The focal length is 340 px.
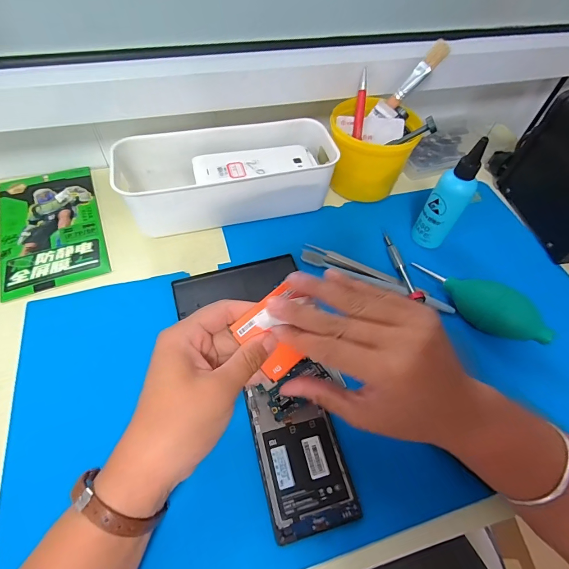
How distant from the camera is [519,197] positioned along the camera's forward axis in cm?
46.7

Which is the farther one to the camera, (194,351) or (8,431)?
(8,431)

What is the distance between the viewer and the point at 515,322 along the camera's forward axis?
0.34 meters

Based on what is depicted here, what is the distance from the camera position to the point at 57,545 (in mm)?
192

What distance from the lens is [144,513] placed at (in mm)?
201

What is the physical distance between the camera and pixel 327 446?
29.1 cm

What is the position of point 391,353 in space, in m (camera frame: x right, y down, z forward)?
(0.067, 0.043, 0.215)

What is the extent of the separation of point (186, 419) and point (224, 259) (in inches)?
8.79

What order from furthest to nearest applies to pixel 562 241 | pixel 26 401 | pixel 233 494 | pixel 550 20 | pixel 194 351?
pixel 550 20, pixel 562 241, pixel 26 401, pixel 233 494, pixel 194 351

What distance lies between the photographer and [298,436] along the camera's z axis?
0.966 ft

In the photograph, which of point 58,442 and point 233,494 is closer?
point 233,494

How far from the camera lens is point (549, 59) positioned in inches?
22.06

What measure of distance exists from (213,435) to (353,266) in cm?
25.1

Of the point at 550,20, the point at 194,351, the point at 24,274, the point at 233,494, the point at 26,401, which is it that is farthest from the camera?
the point at 550,20

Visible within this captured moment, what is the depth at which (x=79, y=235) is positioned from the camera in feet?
1.32

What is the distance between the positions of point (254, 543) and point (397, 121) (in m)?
0.47

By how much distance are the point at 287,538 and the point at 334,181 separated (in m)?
0.38

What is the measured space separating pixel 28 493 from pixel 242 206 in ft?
1.08

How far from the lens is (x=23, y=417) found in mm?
299

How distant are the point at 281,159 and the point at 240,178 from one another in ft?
0.19

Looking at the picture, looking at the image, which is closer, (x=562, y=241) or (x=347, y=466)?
(x=347, y=466)

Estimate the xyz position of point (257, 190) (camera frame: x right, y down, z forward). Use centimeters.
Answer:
(-3.1, -10.9, 39.8)

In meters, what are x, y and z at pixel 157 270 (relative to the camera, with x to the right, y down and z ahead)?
(-0.143, -0.015, 0.386)
